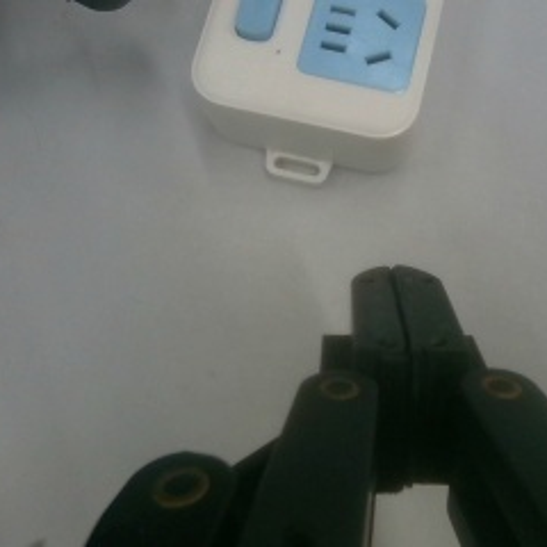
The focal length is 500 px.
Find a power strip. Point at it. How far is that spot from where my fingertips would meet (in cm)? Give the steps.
Where the fingertips would meet: pixel (387, 302), depth: about 11.2 cm
Power strip: pixel (311, 71), depth: about 14.9 cm
Ahead = object depth - fingertip depth = 14.9 - 11.2 = 3.7 cm
Right of the fingertips: about -2.0 cm
Down from the fingertips: about -6.7 cm
Total distance = sqrt(ahead^2 + right^2 + down^2) = sqrt(3.7^2 + (-2.0)^2 + (-6.7)^2) = 7.9 cm
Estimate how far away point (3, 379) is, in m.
0.161
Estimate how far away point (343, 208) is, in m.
0.173
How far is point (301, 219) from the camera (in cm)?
17.2
